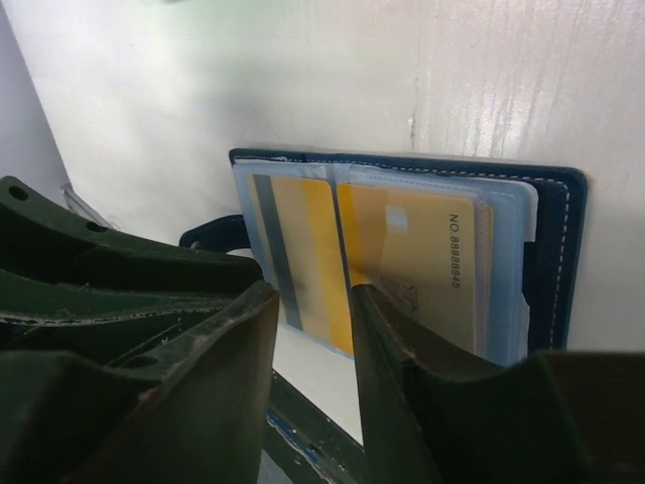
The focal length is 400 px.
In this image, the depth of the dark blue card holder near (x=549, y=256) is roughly 10.6 cm.
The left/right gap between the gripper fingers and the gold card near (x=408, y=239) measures 3.2 cm right.
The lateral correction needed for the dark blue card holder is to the right.
